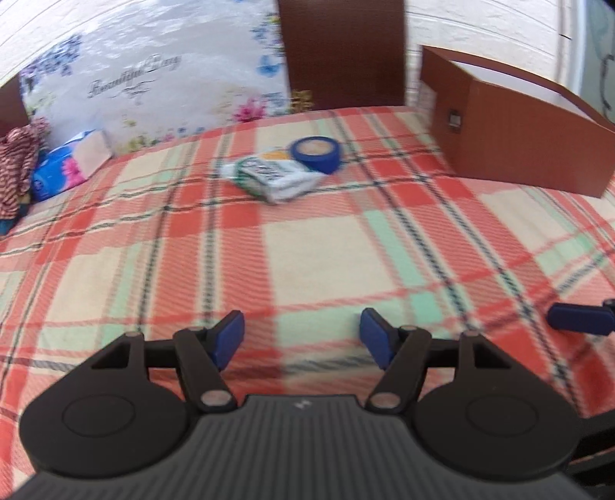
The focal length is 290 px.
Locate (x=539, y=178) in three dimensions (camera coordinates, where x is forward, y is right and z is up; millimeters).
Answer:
(236, 275, 81)

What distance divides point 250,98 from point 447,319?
409mm

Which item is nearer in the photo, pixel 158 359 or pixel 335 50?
pixel 158 359

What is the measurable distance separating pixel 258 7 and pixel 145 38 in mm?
177

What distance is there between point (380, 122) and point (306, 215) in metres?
0.218

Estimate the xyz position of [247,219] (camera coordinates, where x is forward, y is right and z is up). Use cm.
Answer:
(23.3, -4.3, 2.4)

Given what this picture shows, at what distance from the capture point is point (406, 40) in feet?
1.173

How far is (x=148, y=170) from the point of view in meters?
0.324

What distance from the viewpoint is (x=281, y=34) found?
33.9 cm

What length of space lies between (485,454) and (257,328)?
137mm

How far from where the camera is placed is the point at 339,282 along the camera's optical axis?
7.05 inches

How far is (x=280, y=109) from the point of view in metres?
0.421

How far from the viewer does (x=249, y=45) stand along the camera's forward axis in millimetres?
344

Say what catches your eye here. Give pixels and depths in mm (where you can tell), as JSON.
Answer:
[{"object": "blue tape roll", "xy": [316, 154], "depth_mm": 275}, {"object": "plaid cloth", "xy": [327, 250], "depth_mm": 200}, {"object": "open-topped brown box", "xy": [519, 142], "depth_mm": 209}, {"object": "blue tissue pack", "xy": [62, 173], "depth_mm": 319}, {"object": "red checked cloth", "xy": [17, 165]}]

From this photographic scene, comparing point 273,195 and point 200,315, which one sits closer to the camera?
point 200,315

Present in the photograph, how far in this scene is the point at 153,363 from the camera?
86mm

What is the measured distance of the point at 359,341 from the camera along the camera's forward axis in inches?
5.82

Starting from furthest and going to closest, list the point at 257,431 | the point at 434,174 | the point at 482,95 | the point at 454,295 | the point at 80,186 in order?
the point at 80,186
the point at 434,174
the point at 482,95
the point at 454,295
the point at 257,431
